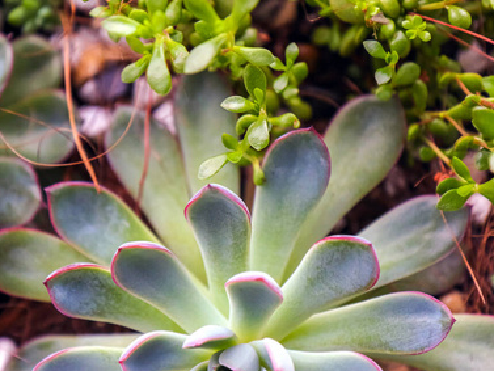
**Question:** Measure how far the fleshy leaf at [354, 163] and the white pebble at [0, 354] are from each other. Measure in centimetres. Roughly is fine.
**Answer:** roughly 14 cm

